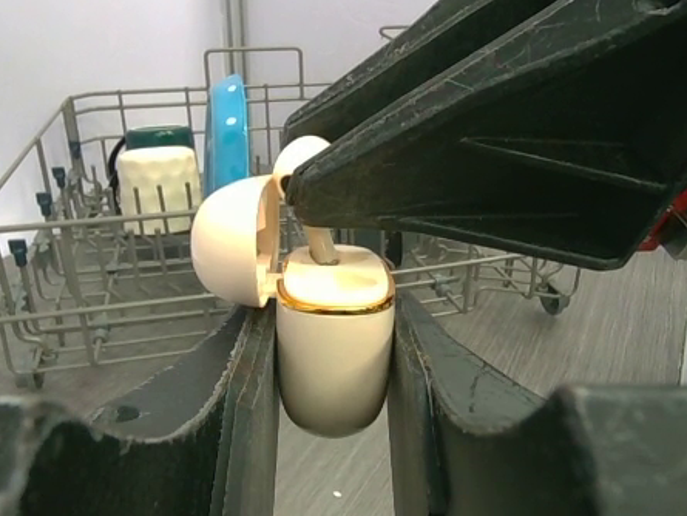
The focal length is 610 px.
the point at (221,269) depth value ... 10.2 centimeters.
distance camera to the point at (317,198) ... 12.7 centimeters.
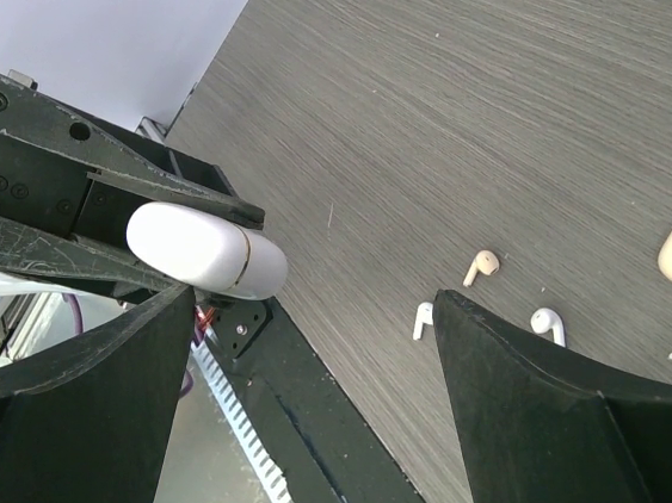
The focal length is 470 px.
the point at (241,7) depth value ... 61.6 centimeters.
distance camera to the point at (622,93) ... 31.6 centimeters.
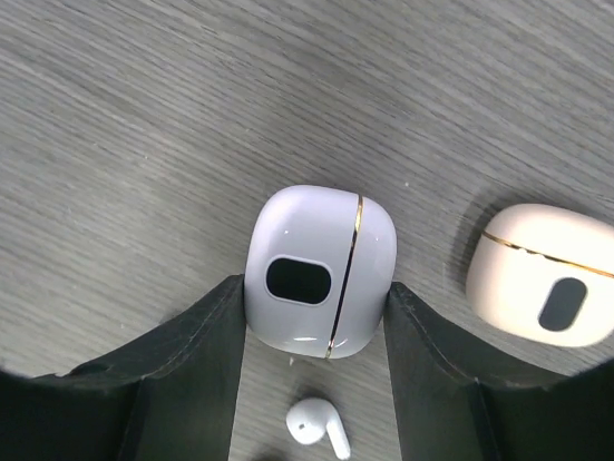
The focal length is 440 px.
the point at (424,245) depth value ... 15.4 centimeters.
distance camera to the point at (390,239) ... 12.8 centimeters.
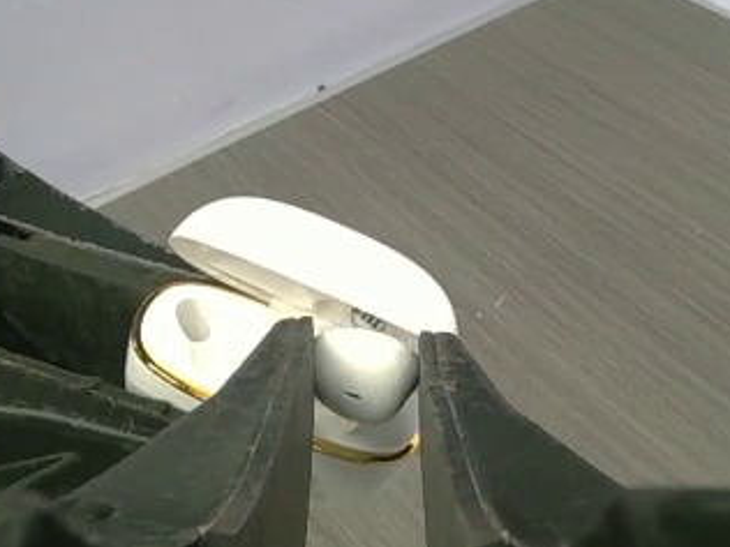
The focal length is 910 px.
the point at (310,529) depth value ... 45.1 centimeters.
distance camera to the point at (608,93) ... 68.9 centimeters.
